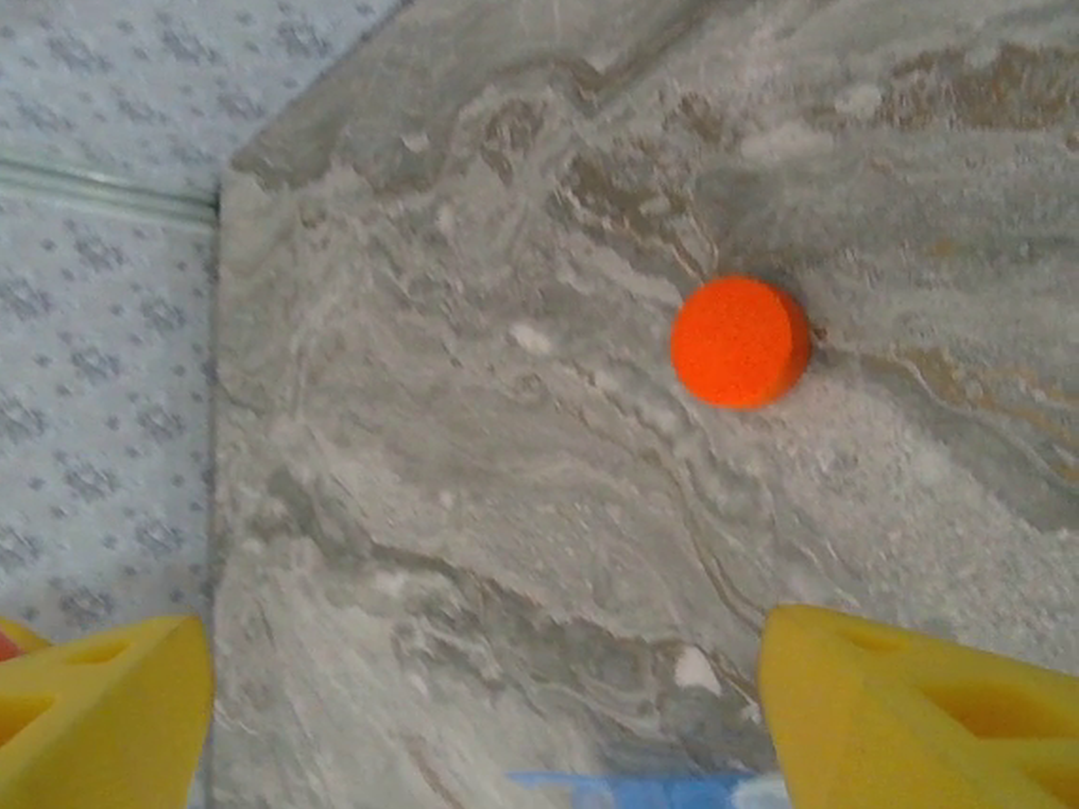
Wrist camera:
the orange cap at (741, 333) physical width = 0.053 m
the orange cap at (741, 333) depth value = 0.282 m
